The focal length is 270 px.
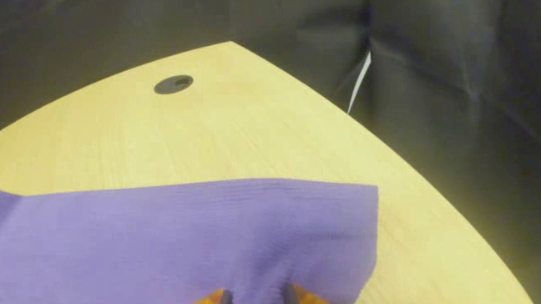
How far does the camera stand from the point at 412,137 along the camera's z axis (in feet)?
1.64

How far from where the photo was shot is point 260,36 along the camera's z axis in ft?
1.65

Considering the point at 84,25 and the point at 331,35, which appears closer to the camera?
the point at 84,25

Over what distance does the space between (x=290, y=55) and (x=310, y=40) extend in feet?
0.19

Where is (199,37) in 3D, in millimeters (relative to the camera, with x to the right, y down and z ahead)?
(-135, -262, 475)

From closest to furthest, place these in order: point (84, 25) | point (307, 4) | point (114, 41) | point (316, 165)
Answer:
point (316, 165) → point (84, 25) → point (114, 41) → point (307, 4)

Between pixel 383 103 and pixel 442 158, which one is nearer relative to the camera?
pixel 442 158

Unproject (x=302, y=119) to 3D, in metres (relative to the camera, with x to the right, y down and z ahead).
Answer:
(0.030, -0.036, 0.252)

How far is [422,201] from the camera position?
180 millimetres

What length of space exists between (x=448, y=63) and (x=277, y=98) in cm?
32.6

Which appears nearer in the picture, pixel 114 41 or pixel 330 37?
pixel 114 41

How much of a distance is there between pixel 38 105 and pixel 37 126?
0.420ft

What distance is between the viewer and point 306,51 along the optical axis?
0.54 m

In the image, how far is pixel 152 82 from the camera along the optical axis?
344 mm

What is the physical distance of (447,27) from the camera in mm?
326

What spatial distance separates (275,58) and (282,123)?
354 mm

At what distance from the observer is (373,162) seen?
20.8 centimetres

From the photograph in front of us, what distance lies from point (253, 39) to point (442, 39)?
35.7 centimetres

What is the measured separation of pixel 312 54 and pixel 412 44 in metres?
0.21

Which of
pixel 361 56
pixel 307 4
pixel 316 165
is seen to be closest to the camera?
pixel 316 165

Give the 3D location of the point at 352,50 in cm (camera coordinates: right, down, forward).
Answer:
(18.2, -26.1, 54.4)

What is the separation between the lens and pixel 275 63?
552mm

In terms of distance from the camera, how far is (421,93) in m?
0.44
